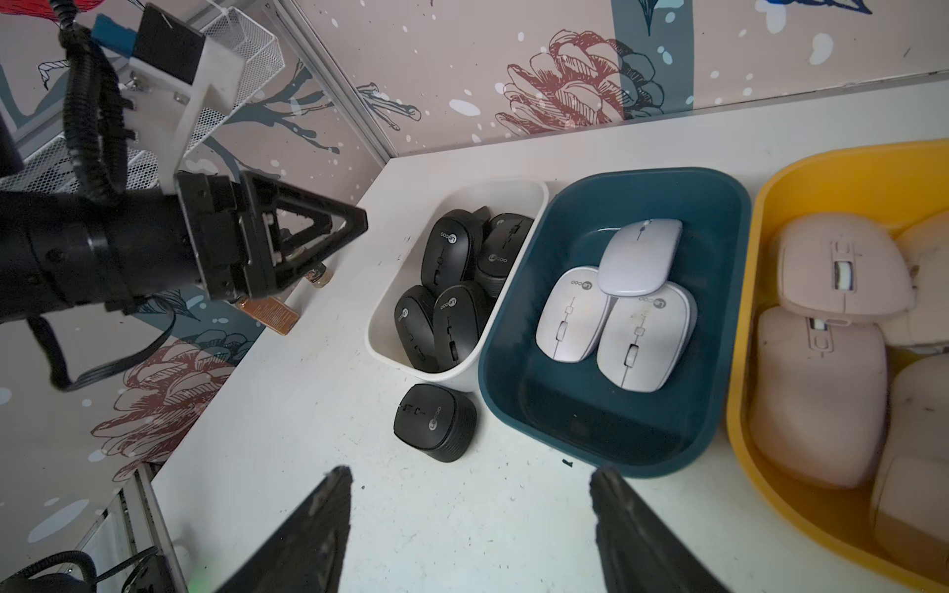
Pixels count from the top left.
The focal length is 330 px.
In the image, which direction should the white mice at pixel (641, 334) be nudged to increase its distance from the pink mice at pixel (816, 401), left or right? left
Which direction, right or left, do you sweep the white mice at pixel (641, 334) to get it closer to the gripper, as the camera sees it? left
